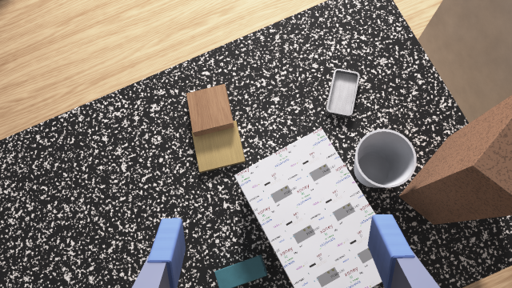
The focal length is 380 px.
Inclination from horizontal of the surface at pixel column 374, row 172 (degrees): 0 degrees
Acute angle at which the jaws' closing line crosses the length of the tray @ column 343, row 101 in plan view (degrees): 75 degrees
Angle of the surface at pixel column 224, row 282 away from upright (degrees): 90 degrees
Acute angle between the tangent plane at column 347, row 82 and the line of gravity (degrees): 90 degrees
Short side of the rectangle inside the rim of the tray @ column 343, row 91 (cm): 3.6 cm
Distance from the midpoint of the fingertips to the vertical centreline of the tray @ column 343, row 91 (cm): 24.9 cm
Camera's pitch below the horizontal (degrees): 75 degrees
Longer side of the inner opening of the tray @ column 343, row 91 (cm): 7.1 cm
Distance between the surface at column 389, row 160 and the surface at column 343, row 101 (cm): 11.8 cm
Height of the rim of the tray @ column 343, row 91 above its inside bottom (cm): 0.8 cm
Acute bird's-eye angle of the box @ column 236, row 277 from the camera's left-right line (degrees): 19 degrees
